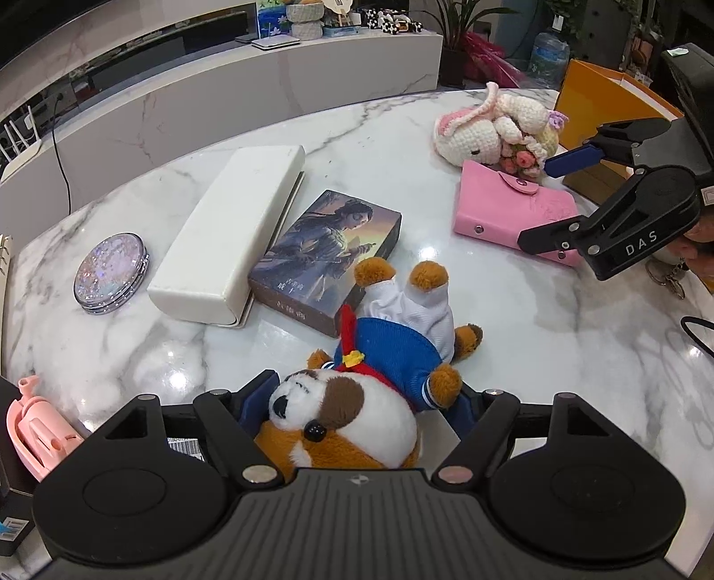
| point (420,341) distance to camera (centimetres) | 13.1 |
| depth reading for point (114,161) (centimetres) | 84.3 |
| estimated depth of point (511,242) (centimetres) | 22.1 |
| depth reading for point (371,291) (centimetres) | 14.5 |
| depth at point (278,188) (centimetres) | 21.7 |
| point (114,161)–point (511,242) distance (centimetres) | 121.2 |
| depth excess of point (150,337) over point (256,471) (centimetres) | 12.3 |
